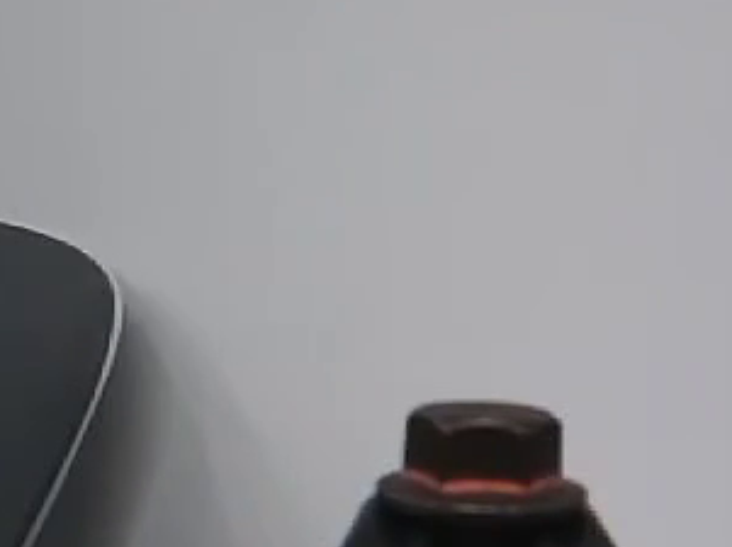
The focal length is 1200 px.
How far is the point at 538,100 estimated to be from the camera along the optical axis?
720 millimetres

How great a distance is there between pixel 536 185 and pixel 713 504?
0.21 metres

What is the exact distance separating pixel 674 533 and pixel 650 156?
218 millimetres

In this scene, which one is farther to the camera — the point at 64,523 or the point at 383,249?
the point at 64,523

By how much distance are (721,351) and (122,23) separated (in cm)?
53.3

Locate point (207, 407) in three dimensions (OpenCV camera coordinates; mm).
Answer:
(-118, 100, 910)

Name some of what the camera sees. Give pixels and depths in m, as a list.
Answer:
- bolt (482, 448): 0.113 m

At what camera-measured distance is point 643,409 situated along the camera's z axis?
68.9cm

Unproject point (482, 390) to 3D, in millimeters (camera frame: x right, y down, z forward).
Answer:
(74, 74, 758)

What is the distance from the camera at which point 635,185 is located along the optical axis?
0.68 meters

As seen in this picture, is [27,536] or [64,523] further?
[64,523]

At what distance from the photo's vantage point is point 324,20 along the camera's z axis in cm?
82.0

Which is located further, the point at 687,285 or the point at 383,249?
the point at 383,249

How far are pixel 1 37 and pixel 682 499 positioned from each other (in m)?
0.68

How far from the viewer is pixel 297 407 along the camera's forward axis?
33.69 inches

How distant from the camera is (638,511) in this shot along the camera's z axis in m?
0.70

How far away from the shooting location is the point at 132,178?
3.097 ft

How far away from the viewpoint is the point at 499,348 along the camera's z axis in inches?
29.46
